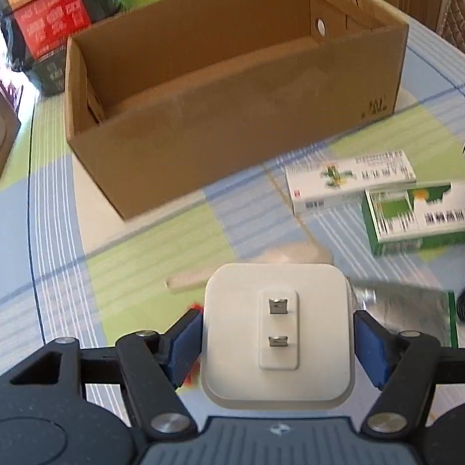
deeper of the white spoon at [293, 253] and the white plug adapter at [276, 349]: white spoon
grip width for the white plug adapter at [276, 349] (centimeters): 5.6
